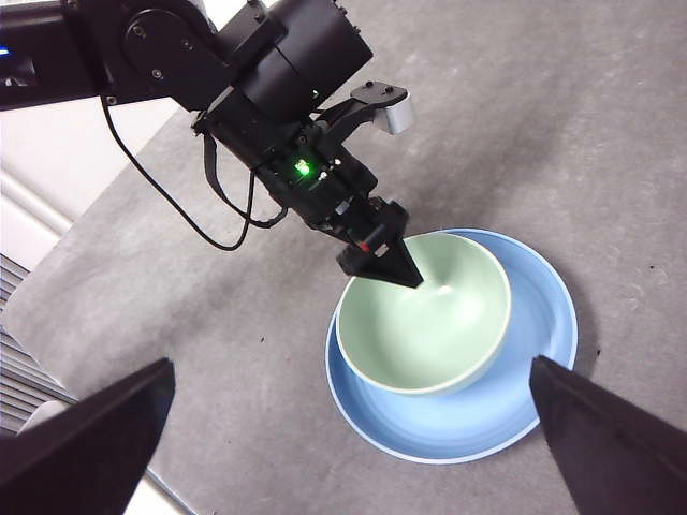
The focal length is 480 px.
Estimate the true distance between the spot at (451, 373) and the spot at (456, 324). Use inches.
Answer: Roughly 1.8 in.
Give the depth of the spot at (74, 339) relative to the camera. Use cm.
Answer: About 61.3 cm.
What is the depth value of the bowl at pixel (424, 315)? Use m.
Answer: Somewhere near 0.418 m.
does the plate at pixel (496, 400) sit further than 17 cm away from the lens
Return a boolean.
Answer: True
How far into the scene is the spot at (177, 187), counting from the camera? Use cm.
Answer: The depth is 72.0 cm.
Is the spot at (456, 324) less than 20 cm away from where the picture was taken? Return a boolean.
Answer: False
